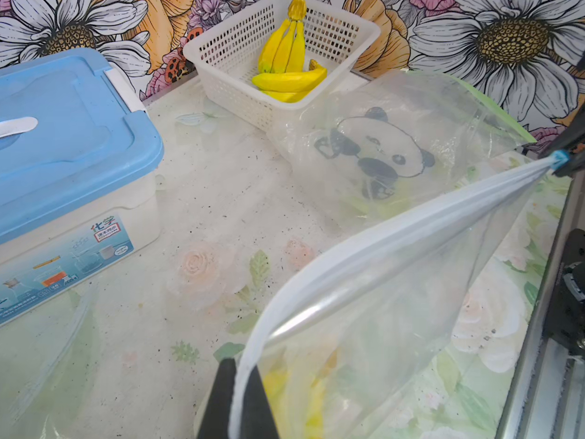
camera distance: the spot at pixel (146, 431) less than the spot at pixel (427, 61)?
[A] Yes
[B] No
A
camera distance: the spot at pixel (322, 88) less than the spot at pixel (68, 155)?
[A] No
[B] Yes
A
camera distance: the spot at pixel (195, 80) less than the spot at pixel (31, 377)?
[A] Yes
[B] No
B
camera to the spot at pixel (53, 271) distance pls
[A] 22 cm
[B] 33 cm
B
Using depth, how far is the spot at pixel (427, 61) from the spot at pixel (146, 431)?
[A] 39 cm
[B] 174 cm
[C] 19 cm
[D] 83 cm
D
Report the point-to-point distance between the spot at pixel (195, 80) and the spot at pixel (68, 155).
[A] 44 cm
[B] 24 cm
A
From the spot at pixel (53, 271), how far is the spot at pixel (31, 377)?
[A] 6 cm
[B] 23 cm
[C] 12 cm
C
